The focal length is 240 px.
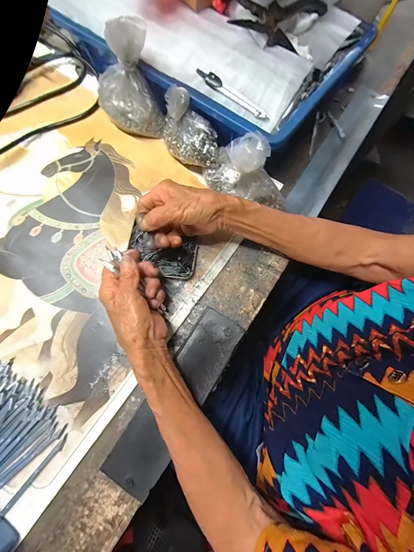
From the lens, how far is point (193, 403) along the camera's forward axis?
0.843 feet

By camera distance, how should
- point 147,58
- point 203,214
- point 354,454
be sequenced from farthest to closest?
1. point 147,58
2. point 203,214
3. point 354,454

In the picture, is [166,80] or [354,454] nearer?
[354,454]

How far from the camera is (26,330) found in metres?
0.316

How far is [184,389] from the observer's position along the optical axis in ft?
0.843

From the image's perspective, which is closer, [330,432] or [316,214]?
[330,432]

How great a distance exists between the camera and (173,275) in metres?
0.328

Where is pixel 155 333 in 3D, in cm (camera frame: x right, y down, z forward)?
(-5.3, 5.9, 25.0)

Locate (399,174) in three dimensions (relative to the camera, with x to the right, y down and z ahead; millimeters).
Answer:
(929, -491, 1176)

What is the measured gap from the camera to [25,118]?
423 millimetres

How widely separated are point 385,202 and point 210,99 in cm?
100.1

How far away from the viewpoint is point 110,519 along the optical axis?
262mm

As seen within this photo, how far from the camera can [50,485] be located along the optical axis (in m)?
0.269

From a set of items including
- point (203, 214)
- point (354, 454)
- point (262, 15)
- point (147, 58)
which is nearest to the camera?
point (354, 454)

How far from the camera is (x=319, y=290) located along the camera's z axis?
394 mm

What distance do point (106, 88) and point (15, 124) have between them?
0.189 meters

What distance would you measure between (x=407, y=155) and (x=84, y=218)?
1.496m

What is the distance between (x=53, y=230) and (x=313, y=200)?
0.391m

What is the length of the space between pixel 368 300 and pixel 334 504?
195 millimetres

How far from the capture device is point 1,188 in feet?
1.248

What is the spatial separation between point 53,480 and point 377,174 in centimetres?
147.9

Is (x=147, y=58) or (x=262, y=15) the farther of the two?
(x=147, y=58)

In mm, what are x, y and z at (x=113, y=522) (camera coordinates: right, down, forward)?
(-101, 265, 262)
